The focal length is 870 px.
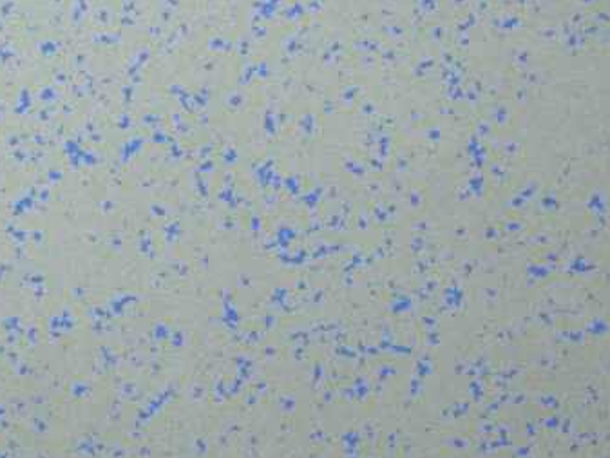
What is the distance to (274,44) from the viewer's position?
0.659ft

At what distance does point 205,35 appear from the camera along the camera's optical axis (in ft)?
0.663

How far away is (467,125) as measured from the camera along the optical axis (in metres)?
0.199

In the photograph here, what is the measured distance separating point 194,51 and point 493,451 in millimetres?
117

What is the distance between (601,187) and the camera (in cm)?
19.7

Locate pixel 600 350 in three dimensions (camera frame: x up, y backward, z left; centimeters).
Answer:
(-2.9, -20.1, -6.9)

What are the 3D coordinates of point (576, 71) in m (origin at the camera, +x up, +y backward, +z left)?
(0.036, -0.195, -0.062)

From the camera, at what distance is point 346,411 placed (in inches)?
8.19

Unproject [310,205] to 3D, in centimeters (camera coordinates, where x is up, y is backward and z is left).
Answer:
(0.5, -20.4, -0.1)

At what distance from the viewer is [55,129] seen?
0.680 ft

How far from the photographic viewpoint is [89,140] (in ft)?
0.679

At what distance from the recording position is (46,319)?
0.696 ft

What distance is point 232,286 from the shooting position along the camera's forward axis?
0.207m
